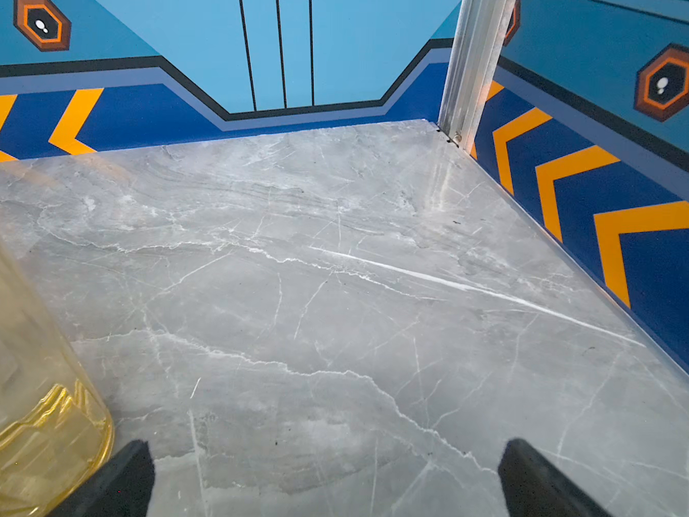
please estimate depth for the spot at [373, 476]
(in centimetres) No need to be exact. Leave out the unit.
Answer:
17
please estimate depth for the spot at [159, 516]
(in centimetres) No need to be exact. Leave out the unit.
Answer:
15
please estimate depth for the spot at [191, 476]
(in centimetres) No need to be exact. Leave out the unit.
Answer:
16
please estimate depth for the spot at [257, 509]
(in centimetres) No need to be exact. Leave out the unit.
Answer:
16
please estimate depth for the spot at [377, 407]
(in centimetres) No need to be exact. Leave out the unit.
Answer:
19
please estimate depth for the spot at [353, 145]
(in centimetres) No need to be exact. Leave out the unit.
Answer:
40
